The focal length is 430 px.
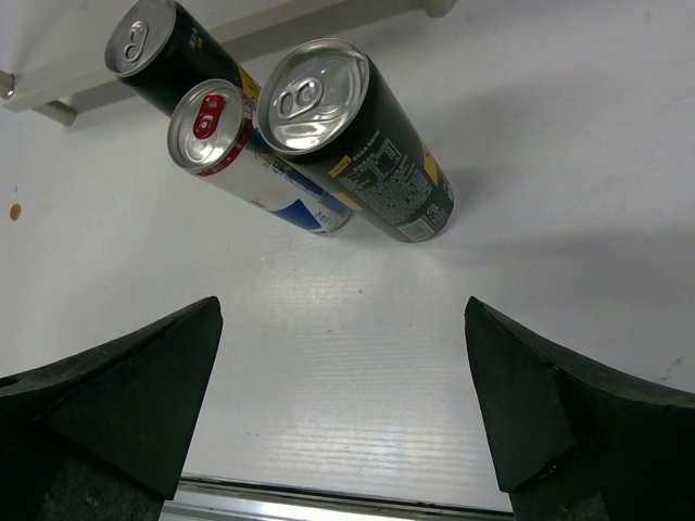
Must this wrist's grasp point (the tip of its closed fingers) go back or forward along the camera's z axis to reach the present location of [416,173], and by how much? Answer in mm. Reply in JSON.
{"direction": "forward", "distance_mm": 72}

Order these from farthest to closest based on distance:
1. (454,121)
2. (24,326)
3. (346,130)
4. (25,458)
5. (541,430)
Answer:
(24,326)
(454,121)
(346,130)
(541,430)
(25,458)

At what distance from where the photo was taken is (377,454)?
0.28 m

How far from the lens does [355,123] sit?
16.9 centimetres

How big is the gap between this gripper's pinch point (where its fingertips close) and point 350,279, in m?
0.17

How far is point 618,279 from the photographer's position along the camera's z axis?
0.804 ft

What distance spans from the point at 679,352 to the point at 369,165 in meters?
0.20

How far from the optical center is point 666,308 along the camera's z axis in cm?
23.3

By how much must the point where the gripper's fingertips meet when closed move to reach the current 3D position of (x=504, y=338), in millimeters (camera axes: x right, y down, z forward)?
(43, 2, -40)

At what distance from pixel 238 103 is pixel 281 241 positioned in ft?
0.49

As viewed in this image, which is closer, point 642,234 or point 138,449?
point 138,449

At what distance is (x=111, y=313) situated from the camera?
42.0 centimetres

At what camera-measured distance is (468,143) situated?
29.9 cm

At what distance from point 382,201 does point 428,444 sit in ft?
0.53

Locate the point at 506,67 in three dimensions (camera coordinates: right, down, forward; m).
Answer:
(0.106, -0.134, 0.298)

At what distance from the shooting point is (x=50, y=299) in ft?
1.53

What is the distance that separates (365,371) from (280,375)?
7.1 centimetres

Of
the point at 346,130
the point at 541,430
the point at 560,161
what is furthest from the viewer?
the point at 560,161

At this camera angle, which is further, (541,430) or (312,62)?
(312,62)

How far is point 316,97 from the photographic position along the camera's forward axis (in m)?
0.18

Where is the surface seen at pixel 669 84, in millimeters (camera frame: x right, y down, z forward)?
(188, -105, 253)

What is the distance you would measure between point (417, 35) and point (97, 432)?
0.34 metres

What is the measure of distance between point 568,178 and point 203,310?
0.23m

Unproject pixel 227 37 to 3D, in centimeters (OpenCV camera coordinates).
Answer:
(-10.6, -18.2, 34.9)

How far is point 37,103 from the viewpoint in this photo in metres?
0.46

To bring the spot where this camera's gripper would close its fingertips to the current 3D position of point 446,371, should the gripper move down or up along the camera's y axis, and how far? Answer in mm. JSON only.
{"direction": "down", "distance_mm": 55}

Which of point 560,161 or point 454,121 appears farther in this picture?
point 454,121
